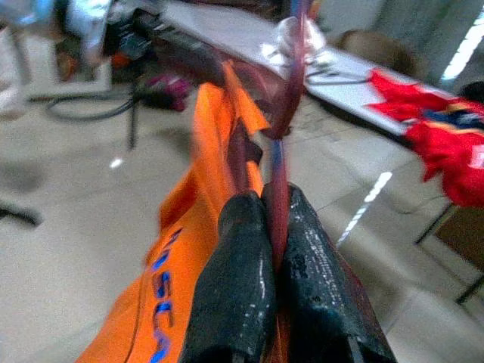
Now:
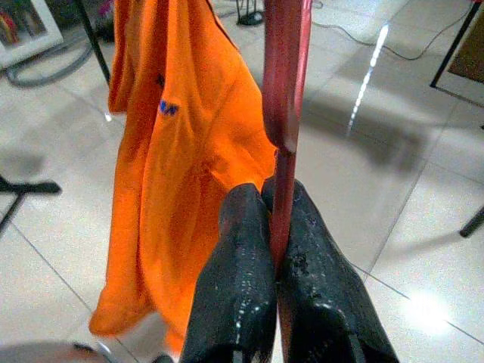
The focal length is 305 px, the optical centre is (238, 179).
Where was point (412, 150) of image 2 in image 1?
[386, 301]
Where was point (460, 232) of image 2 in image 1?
out of view
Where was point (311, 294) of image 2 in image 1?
on the gripper
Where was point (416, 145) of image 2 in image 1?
[391, 297]
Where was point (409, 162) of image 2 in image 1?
[381, 312]
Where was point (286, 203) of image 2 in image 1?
on the gripper
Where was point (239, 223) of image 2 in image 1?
on the gripper
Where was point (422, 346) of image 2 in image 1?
out of view
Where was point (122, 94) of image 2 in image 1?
moved
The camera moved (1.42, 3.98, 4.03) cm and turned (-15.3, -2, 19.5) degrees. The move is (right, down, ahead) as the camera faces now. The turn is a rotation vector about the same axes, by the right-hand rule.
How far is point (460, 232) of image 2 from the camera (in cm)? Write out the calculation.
In image 1: out of view, so can't triangulate
Depth ~ 86.4 cm
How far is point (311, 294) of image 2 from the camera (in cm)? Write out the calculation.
In image 1: it moves with the camera, so can't triangulate
Depth ~ 5.6 cm
